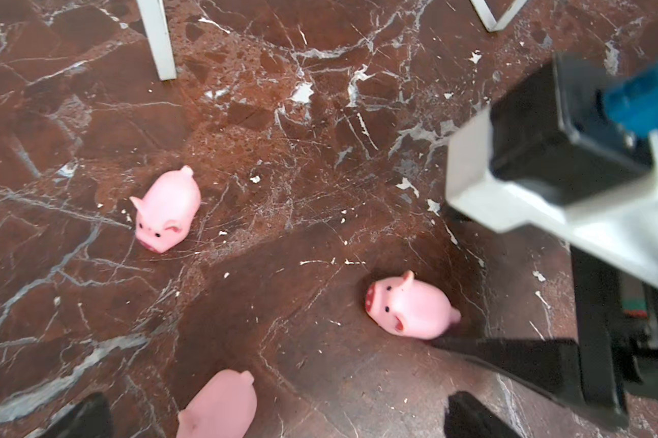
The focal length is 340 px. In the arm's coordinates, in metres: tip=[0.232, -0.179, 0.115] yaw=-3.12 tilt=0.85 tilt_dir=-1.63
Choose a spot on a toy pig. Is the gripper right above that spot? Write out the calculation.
Toy pig: at (217, 414)
Where the gripper would land: (257, 388)
Error right in the image ≈ -0.020 m
Error up in the image ≈ -0.010 m
Image right, in the arm's axes = (cos(yaw), sin(yaw)) = (cos(-3.12), sin(-3.12)) = (-1.000, -0.022)
Image up, in the arm's axes = (-sin(yaw), cos(yaw)) = (0.022, -1.000)
Move = error right * image right + error up * image up = -0.020 * (-1.000, -0.022) + (-0.010) * (0.022, -1.000) = (0.020, 0.010) m
New position = tip + move = (0.232, -0.179) + (0.020, 0.010) = (0.252, -0.169) m
Length of the move = sqrt(0.020^2 + 0.010^2) = 0.022 m
Lined up (within 0.02 m)? 0.022 >= 0.02, so no
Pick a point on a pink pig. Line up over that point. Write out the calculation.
Pink pig: at (167, 209)
Where the gripper would land: (257, 388)
Error right in the image ≈ -0.054 m
Error up in the image ≈ 0.090 m
Image right, in the arm's axes = (cos(yaw), sin(yaw)) = (cos(-3.12), sin(-3.12)) = (-1.000, -0.022)
Image up, in the arm's axes = (-sin(yaw), cos(yaw)) = (0.022, -1.000)
Move = error right * image right + error up * image up = -0.054 * (-1.000, -0.022) + 0.090 * (0.022, -1.000) = (0.056, -0.089) m
New position = tip + move = (0.232, -0.179) + (0.056, -0.089) = (0.288, -0.268) m
Length of the move = sqrt(0.056^2 + (-0.089)^2) = 0.105 m
Lined up to begin with (within 0.02 m)? 0.105 >= 0.02, so no
